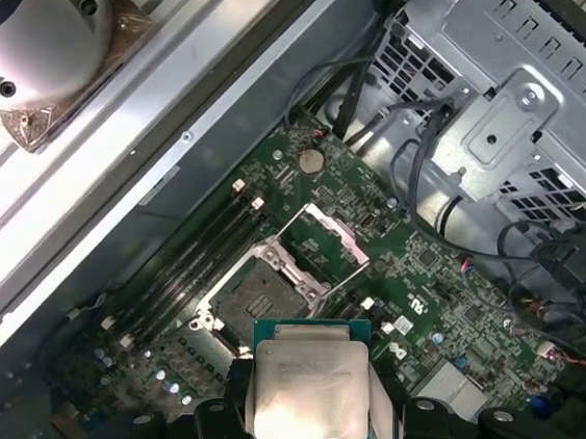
Prompt: For this image, is the spot at pixel (222,163) less than 15 cm away from the camera?
A: Yes B: No
Response: B

Prompt: How long would a straight line from the spot at pixel (577,368) to the cpu @ (307,395) be?
A: 28.0 cm B: 19.3 cm
Response: A

Prompt: Distance from camera: which is greater, the cpu @ (307,395) or the spot at pixel (532,205)?
A: the spot at pixel (532,205) B: the cpu @ (307,395)
Response: A

Prompt: Which has the larger distance to the camera, the metal drive cage @ (519,120) or the cover @ (334,226)?
A: the metal drive cage B: the cover
Response: B

Prompt: need distance the spot at pixel (335,191) to the cover @ (334,226)
A: 1.8 cm B: 2.8 cm
Response: B

Prompt: Please report the distance between the lens and the spot at pixel (225,40).
A: 19.5 cm B: 36.0 cm
Response: B

Prompt: What's the depth of the spot at pixel (577,368) in this frame?
A: 32.3 cm B: 60.6 cm
Response: A

Prompt: Q: distance between the metal drive cage @ (519,120) and the spot at pixel (482,153)?
A: 3.2 cm B: 1.6 cm
Response: A

